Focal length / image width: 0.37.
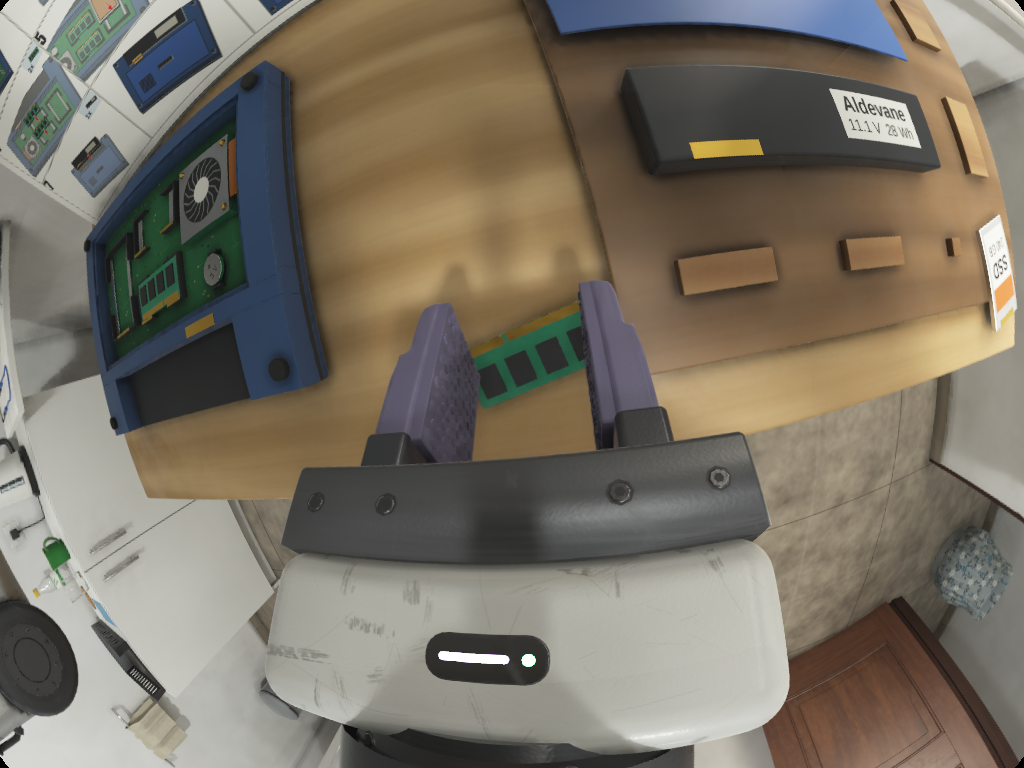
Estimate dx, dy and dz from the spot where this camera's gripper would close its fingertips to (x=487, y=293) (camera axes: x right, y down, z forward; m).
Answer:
(-0.016, -0.026, 0.048)

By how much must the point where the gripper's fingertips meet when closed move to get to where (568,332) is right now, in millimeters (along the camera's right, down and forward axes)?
(22, -7, 43)

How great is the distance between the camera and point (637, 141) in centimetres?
14.4

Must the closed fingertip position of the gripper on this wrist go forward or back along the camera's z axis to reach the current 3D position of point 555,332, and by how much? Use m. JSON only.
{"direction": "forward", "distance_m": 0.045}

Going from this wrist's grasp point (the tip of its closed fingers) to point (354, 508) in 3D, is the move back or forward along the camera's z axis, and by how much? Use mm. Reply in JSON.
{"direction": "back", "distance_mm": 62}

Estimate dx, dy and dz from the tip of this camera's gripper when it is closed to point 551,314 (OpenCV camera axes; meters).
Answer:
(0.014, -0.015, 0.044)

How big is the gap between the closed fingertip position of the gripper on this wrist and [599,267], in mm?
65

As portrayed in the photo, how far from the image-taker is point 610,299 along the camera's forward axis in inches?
4.08

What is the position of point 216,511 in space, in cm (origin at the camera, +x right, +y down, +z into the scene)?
(-117.6, 50.8, 114.1)

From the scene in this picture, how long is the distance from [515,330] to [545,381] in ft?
0.092

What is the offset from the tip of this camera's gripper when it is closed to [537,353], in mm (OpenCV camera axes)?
(8, 3, 49)

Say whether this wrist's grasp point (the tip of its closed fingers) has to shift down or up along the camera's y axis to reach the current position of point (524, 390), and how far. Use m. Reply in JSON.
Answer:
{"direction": "down", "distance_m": 0.020}

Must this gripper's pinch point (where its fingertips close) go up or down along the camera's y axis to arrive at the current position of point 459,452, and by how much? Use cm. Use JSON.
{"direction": "down", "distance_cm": 3.7}

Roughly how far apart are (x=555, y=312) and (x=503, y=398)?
0.159 ft

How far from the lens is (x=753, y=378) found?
0.551 feet

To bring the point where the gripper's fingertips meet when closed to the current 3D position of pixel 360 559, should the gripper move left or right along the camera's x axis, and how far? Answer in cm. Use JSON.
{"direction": "left", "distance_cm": 3.3}

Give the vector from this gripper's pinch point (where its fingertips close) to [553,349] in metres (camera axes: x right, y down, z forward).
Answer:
(0.015, 0.001, 0.046)

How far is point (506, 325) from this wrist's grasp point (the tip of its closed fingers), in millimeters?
52

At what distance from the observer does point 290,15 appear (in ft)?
0.470

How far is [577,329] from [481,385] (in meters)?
0.053
